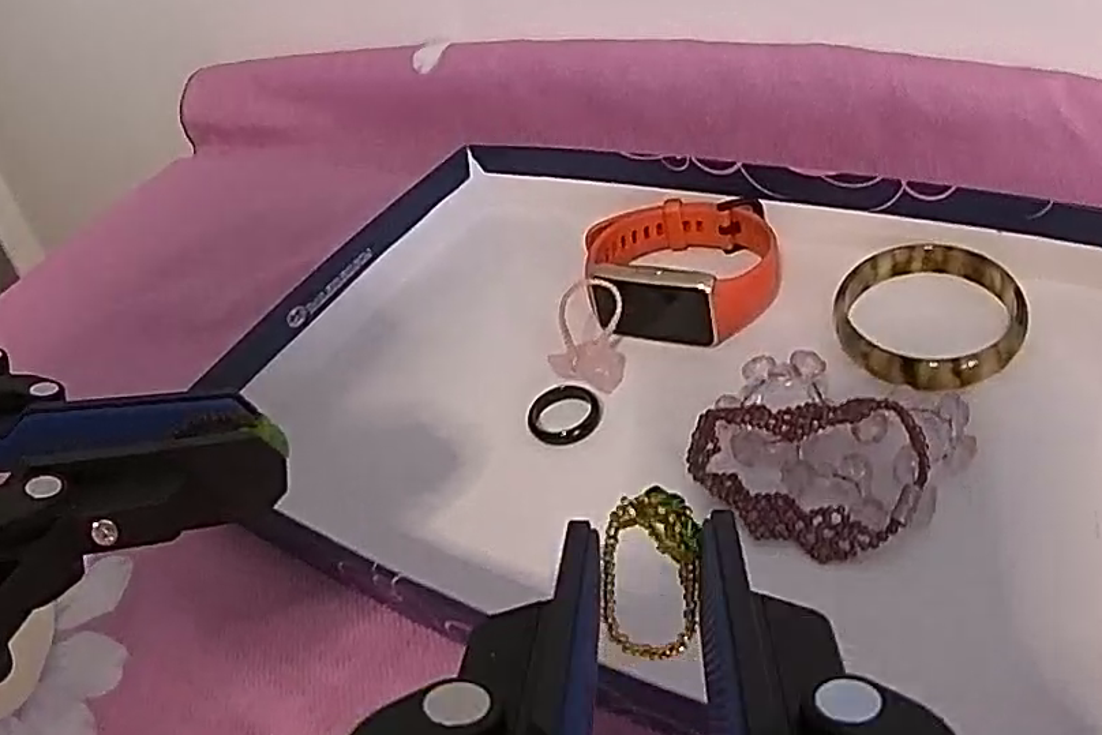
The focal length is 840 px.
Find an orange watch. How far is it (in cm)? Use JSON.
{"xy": [664, 303], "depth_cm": 25.9}
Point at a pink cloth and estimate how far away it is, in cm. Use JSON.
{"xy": [134, 685], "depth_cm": 19.8}
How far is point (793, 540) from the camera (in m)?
0.20
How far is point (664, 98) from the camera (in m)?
0.37
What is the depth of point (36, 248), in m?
1.20
